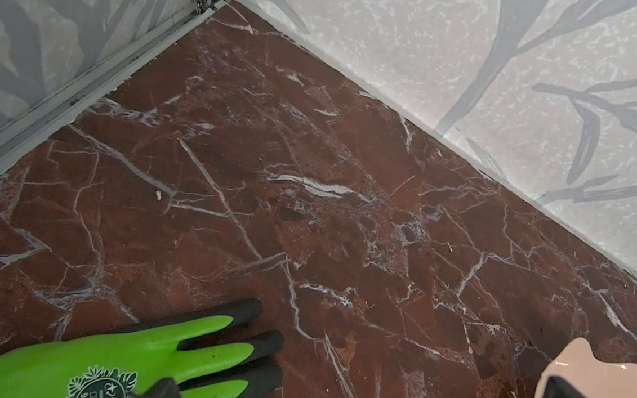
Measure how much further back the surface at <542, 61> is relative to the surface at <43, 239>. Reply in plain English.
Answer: About 14.3 cm further away.
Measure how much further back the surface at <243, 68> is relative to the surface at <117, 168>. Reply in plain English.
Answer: About 11.3 cm further away.
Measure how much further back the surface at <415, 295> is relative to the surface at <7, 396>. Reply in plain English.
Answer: About 15.7 cm further away.
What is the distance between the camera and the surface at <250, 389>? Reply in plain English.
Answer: 29.0 cm from the camera.
